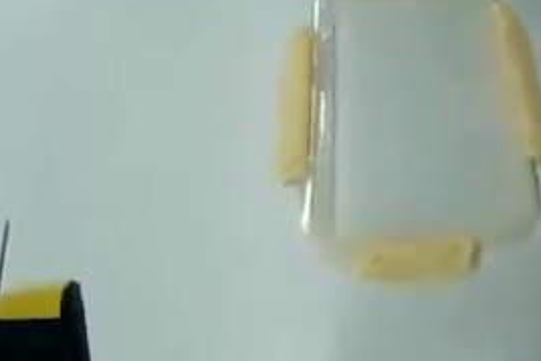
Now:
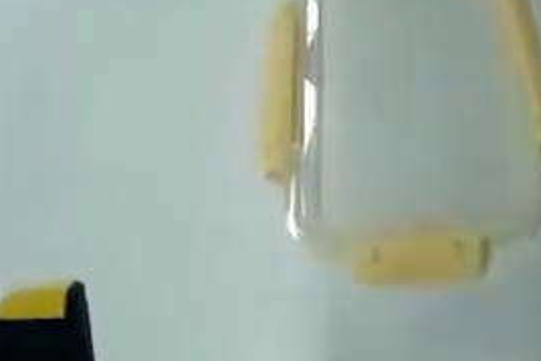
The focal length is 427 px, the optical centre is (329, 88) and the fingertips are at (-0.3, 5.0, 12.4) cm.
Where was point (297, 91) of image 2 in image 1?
[312, 109]
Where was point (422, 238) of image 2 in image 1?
[422, 241]
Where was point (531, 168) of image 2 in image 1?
[521, 181]
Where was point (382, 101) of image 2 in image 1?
[389, 118]
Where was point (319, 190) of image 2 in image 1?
[333, 197]
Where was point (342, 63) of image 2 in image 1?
[353, 81]
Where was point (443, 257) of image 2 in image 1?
[438, 258]
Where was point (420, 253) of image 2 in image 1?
[418, 254]
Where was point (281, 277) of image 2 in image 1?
[292, 276]
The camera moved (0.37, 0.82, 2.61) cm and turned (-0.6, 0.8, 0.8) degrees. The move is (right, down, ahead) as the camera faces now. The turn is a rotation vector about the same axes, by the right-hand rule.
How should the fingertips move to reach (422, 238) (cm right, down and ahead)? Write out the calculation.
Same point in image 1: (422, 241)
Lens distortion: too large to triangulate
Depth ≈ 19.5 cm
Right of the camera ≈ 4.6 cm
Down from the camera ≈ 7.3 cm
Offset = (right, down, depth) - fingertips = (4.6, 7.3, 19.5) - (-0.3, 5.0, 12.4) = (4.9, 2.3, 7.1) cm
Would the fingertips close on that exact spot? no
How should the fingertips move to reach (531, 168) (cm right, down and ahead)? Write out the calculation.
Same point in image 1: (521, 181)
Lens distortion: large, but it mostly cancels out here
With the camera's turn undone = (521, 181) rotated by (0.6, -0.8, -0.8) degrees = (515, 173)
Parallax in x = 515 - 531 = -16 px
Pixels from centre = 515 - 329 = 186 px
Depth = (focal length * move right - pixels from centre * move ahead) / parallax = (427 * 0.37 - 186 * 2.61) / (-16) = (157.99 - 485.46) / (-16) = -327.47 / (-16) = 20.5 cm
Right of the camera ≈ 10.8 cm
Down from the camera ≈ 4.2 cm
Offset = (right, down, depth) - fingertips = (10.8, 4.2, 20.5) - (-0.3, 5.0, 12.4) = (11.1, -0.8, 8.1) cm
Would the fingertips close on that exact spot? no
